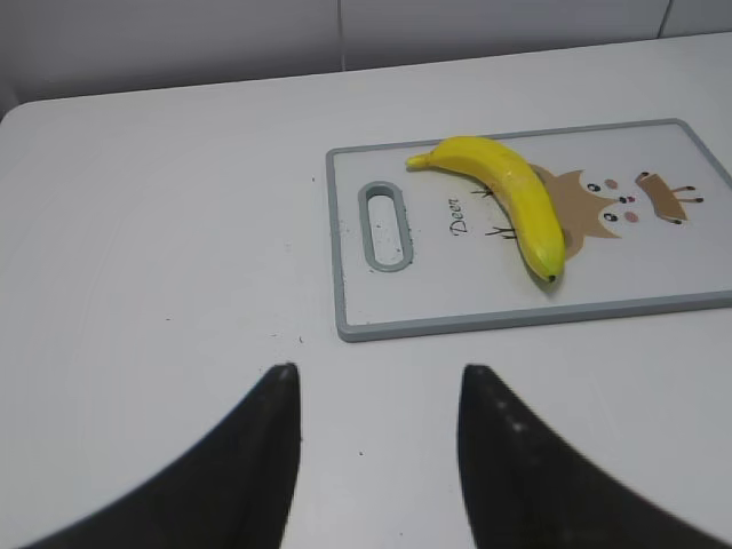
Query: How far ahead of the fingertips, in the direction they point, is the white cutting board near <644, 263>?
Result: approximately 32.0 cm
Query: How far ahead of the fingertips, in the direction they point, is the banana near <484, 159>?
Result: approximately 40.1 cm
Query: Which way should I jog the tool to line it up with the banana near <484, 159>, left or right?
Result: right
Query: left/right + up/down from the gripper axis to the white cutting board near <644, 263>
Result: right 21.6 cm, then down 9.2 cm
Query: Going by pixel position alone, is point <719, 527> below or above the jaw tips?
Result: below
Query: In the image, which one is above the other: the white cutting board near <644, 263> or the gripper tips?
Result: the white cutting board near <644, 263>
